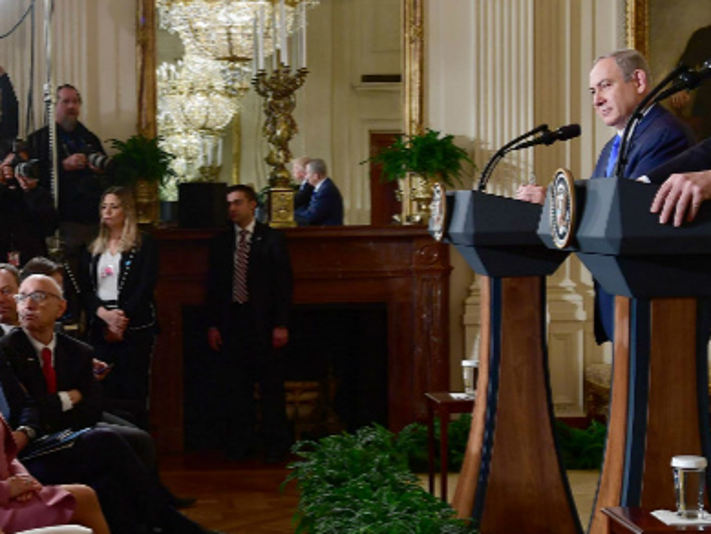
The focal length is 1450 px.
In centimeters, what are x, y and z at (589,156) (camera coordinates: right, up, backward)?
(142, 67, -900)

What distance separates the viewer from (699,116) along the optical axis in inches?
355

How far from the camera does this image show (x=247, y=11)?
858 centimetres

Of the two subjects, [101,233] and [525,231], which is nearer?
[525,231]

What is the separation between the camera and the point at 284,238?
26.4ft

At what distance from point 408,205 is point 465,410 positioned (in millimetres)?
3432

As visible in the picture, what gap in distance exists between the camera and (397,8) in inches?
350

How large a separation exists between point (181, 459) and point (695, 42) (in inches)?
157

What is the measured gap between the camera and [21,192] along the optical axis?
24.5 ft

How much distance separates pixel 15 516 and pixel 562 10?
19.4 feet

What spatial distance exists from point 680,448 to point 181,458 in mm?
5079

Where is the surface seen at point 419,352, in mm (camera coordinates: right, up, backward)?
(375, -503, -8600)

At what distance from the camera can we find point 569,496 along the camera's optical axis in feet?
16.2

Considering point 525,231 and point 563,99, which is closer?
point 525,231

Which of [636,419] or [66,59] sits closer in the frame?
[636,419]

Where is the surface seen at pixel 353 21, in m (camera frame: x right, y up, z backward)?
(-0.01, 1.48, -8.82)

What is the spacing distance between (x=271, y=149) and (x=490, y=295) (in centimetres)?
390

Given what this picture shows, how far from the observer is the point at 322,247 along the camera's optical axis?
8517 mm

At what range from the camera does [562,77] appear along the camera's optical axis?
8.94 m

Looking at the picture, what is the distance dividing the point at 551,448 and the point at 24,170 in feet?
11.5

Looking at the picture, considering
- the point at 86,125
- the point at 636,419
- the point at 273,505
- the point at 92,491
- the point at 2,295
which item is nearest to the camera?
the point at 636,419

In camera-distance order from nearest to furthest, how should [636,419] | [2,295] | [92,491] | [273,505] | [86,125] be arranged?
[636,419] → [92,491] → [2,295] → [273,505] → [86,125]

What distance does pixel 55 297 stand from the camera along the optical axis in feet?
17.3
